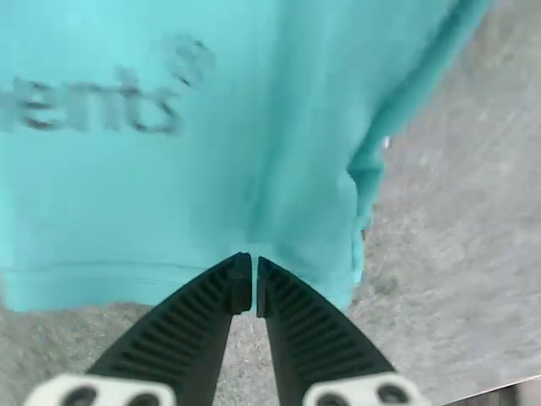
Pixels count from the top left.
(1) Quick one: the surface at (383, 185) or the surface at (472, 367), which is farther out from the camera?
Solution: surface at (472, 367)
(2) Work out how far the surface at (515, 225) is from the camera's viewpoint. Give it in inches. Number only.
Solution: 8.2
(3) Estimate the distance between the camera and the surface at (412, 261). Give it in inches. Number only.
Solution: 8.4
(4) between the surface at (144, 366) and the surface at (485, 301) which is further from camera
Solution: surface at (485, 301)
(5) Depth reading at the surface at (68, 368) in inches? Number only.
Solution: 8.7
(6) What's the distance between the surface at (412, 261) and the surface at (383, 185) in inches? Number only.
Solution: 2.0
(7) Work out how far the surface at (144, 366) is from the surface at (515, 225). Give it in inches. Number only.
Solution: 8.0
